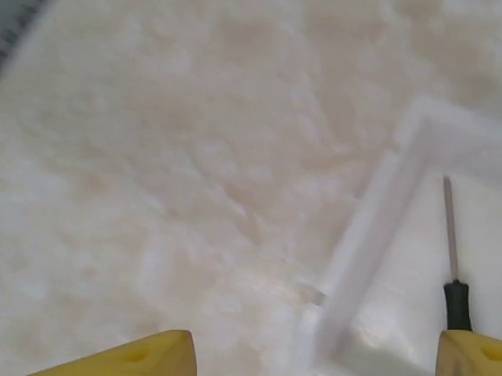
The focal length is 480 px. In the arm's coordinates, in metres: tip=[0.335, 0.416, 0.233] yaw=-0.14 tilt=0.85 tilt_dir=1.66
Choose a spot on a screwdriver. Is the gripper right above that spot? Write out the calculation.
Screwdriver: at (455, 290)
Spot straight below the gripper: (403, 358)
Offset right in the picture ≈ 0.034 m
Offset up in the picture ≈ 0.039 m
Picture right, in the arm's axes = (cos(yaw), sin(yaw)) = (cos(-0.14), sin(-0.14)) = (0.990, -0.140)
Picture up, in the arm's axes = (-sin(yaw), cos(yaw)) = (0.140, 0.990)
Move = offset right × picture right + offset up × picture up = 0.034 × (0.990, -0.140) + 0.039 × (0.140, 0.990) = (0.039, 0.034) m
Target = tip + move = (0.335, 0.416) + (0.039, 0.034) = (0.374, 0.450) m
Distance to move = √(0.039² + 0.034²) = 0.052 m
Lined up (within 0.02 m)? 0.052 ≥ 0.02, so no
